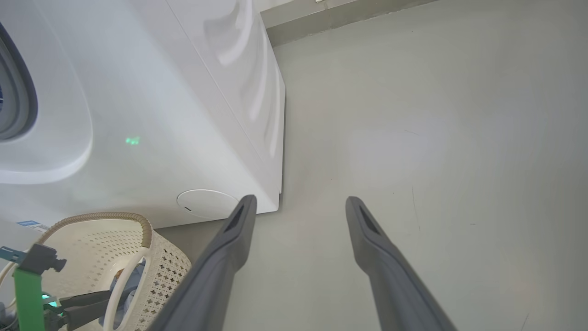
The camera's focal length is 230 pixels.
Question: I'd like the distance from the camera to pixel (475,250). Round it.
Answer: 31 centimeters

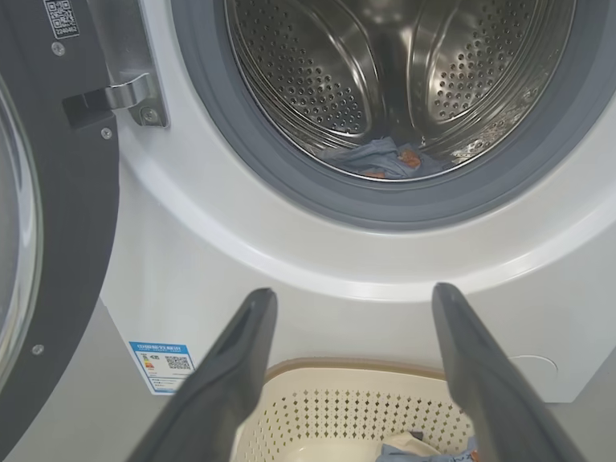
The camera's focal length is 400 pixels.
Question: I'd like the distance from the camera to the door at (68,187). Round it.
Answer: 27 centimeters

